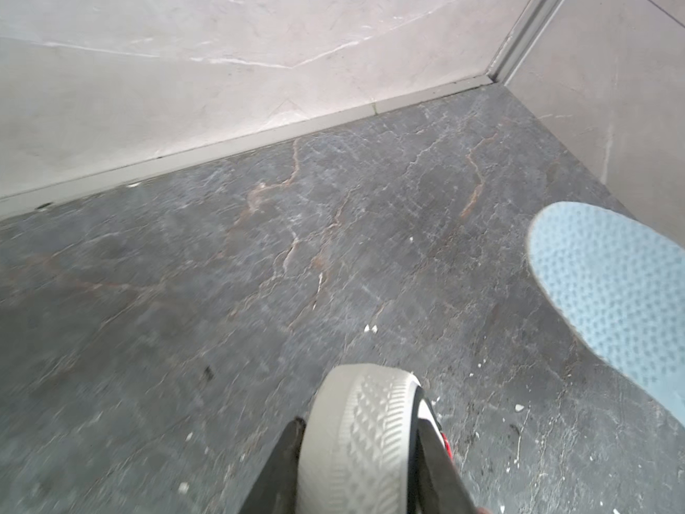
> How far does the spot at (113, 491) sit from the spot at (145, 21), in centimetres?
About 29.2 cm
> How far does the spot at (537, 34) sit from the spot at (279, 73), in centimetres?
About 48.1 cm
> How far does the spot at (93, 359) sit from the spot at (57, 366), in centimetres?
About 1.9 cm
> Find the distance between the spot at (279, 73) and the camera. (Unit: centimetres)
About 36.0 cm
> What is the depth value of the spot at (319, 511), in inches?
About 2.8 in
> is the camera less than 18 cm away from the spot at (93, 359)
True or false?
False
